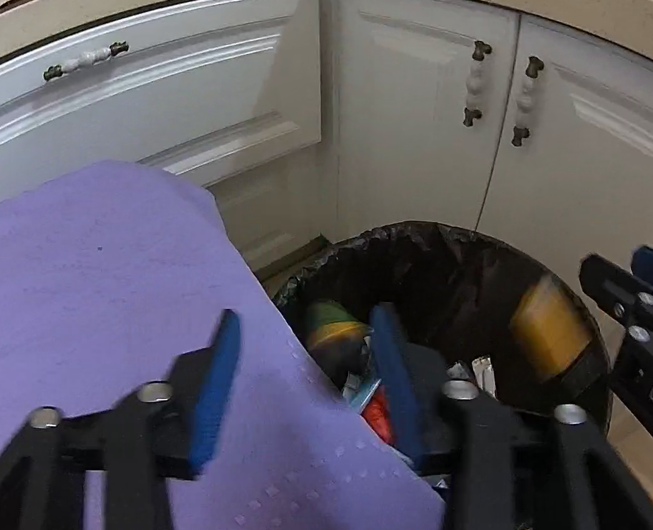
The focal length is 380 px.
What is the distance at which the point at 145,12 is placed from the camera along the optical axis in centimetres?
39.8

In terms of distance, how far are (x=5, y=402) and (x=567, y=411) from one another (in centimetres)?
22.8

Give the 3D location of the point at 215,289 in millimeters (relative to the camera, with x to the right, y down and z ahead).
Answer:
(-57, 13, 192)

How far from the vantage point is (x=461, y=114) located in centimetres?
47.7

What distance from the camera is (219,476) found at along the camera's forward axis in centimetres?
12.6

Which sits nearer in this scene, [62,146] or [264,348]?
[264,348]

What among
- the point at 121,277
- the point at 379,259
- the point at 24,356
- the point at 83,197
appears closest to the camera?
the point at 24,356

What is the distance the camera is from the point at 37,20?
30.5 cm

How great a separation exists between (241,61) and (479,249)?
1.442ft

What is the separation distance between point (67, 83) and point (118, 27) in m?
0.100

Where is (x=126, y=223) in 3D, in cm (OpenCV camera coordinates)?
(-13.5, -2.6, 23.3)

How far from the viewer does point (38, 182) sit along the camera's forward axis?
408mm

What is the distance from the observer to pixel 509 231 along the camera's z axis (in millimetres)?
511

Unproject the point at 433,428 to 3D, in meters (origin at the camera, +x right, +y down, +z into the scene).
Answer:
(0.023, 0.035, 0.074)

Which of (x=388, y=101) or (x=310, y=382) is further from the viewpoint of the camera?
(x=388, y=101)

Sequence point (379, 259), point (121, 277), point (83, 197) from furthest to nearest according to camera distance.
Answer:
point (379, 259) > point (83, 197) > point (121, 277)

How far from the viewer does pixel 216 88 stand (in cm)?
51.8

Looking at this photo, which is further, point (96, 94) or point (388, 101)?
point (388, 101)

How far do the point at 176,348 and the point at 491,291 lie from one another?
278 mm

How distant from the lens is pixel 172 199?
257 mm

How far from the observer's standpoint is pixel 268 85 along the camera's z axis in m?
0.570

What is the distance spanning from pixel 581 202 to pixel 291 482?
1.483 feet

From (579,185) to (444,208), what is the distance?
0.798 ft
